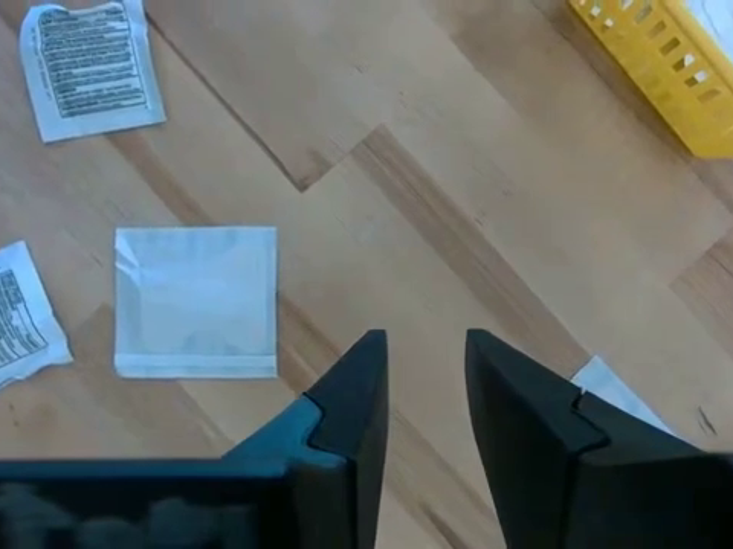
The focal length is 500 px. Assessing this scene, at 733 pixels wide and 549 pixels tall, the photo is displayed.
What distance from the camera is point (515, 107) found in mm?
199

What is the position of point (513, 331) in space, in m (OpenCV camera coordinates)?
(0.060, 0.023, 0.199)

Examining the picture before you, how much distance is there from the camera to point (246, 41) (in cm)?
20.1

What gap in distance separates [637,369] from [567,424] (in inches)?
6.27

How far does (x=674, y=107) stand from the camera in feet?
0.59

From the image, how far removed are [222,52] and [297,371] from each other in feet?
0.43

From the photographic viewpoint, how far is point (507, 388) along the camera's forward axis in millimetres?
78

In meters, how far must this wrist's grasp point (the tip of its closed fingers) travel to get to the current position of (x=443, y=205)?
0.10

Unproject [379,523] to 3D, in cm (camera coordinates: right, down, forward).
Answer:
(0.5, 10.0, 19.9)

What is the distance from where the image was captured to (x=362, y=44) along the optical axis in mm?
201

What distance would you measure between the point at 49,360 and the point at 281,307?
9.4 centimetres

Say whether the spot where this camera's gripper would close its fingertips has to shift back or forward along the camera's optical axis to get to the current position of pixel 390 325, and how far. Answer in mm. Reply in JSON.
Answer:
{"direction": "forward", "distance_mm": 91}

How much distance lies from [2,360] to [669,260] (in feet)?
0.89

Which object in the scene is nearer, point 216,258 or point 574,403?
point 574,403

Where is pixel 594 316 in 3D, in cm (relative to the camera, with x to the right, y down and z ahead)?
(9.3, 1.7, 19.8)

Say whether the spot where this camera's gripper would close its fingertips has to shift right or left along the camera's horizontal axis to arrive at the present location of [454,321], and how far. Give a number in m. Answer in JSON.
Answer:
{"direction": "right", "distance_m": 0.020}

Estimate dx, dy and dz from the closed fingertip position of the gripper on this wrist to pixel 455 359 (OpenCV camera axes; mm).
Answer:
(20, 16, 91)

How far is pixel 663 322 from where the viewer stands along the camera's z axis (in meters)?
0.20

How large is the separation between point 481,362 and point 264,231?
13.1cm

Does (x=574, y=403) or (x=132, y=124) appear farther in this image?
(x=132, y=124)

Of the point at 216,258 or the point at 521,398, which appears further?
the point at 216,258

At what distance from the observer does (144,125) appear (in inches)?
7.94

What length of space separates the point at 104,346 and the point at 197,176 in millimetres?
77

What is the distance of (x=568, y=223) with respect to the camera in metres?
0.20

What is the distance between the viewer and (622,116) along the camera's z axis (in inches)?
7.81
